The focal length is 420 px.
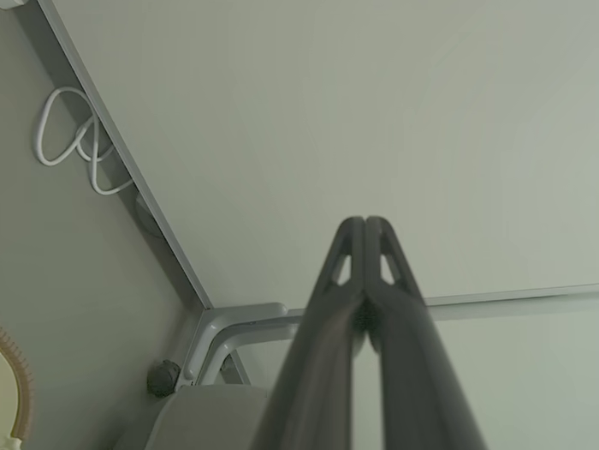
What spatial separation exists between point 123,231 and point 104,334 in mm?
185

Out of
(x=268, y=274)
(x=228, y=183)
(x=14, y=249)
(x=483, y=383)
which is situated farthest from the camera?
(x=483, y=383)

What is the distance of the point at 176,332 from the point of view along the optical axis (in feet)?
3.201

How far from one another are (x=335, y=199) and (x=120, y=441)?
1.665 ft

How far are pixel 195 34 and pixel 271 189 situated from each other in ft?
0.888

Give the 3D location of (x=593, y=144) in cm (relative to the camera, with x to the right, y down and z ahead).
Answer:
(46.7, -12.7, 59.0)

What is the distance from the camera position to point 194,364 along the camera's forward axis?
0.912 meters

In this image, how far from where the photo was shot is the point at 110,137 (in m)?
0.738

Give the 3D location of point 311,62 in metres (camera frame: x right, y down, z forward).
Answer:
(0.017, -0.236, 0.599)

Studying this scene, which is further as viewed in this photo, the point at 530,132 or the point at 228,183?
the point at 228,183

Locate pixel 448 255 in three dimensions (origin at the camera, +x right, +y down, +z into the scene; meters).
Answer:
(0.290, 0.062, 0.785)

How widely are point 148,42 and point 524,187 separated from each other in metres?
0.631

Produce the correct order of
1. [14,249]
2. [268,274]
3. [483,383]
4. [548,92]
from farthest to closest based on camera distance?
1. [483,383]
2. [268,274]
3. [14,249]
4. [548,92]

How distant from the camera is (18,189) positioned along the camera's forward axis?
0.645 meters

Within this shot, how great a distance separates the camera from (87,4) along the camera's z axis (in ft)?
1.988

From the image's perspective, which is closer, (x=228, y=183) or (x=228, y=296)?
(x=228, y=183)

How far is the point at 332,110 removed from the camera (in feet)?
2.099

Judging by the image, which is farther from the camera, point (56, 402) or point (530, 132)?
point (56, 402)

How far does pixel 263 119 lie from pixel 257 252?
289 millimetres

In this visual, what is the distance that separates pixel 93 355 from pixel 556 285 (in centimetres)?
85.8

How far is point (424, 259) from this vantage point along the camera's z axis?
2.619ft

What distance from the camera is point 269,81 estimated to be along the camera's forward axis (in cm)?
62.8

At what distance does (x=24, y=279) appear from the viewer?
647 millimetres
